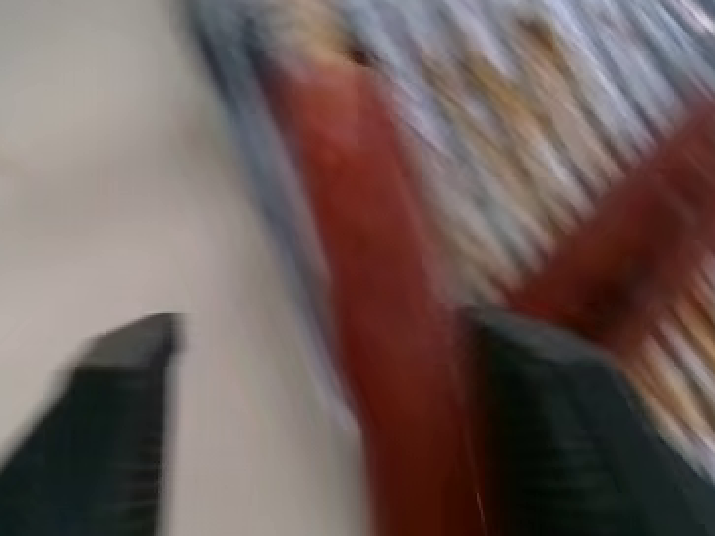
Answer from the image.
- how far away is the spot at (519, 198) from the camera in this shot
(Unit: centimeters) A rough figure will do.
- about 19 centimeters
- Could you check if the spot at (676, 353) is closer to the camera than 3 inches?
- no
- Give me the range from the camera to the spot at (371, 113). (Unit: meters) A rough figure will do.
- about 0.11 meters
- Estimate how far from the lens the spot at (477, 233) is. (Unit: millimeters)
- about 186 millimeters
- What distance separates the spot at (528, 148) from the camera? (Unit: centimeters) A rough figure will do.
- about 20 centimeters
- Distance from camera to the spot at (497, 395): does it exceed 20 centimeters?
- no
